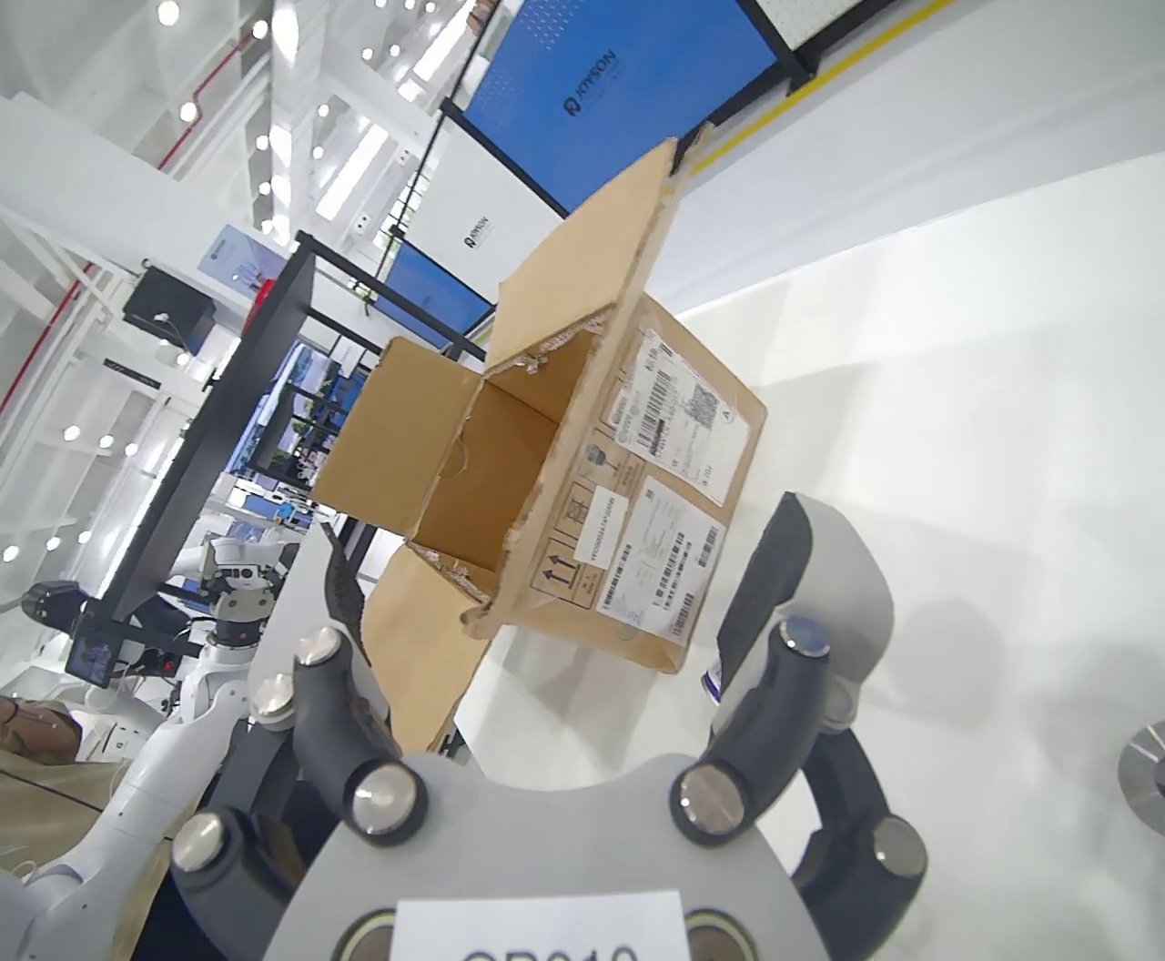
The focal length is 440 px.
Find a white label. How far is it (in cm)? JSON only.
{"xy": [669, 549], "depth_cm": 32.3}
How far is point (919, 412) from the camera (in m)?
0.274
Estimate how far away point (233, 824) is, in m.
0.063
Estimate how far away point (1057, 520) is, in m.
0.200
